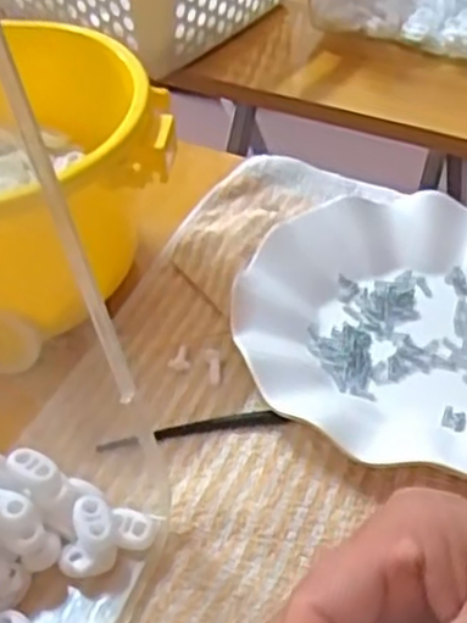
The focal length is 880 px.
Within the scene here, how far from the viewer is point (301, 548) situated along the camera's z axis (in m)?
0.35

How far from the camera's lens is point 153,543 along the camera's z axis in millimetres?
350

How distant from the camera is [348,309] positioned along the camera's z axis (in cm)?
45.0

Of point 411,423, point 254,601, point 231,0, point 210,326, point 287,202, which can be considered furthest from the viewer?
point 231,0

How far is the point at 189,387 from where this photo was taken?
41.8 cm

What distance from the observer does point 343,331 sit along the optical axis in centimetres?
43.9

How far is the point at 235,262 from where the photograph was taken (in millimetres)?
473

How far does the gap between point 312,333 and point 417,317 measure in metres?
0.06

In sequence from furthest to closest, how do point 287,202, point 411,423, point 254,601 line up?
point 287,202 > point 411,423 > point 254,601

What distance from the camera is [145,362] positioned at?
1.414ft

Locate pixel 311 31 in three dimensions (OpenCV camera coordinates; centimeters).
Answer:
(5.9, -20.9, 67.3)

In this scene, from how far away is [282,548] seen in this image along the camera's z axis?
35.2 centimetres

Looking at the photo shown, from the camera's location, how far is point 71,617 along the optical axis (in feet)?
1.08

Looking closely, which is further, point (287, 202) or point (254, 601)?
point (287, 202)

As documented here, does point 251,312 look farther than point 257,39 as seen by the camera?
No

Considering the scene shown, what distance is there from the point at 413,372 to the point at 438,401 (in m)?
0.02

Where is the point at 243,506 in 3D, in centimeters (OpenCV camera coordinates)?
(0.4, 8.2, 36.5)

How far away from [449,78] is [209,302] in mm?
301

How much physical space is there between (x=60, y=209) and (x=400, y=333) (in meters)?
0.22

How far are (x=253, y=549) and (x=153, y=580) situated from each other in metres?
0.04

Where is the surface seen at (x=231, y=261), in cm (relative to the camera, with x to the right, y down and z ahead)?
(-0.1, -2.6, 47.4)

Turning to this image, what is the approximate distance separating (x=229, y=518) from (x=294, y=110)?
359 millimetres
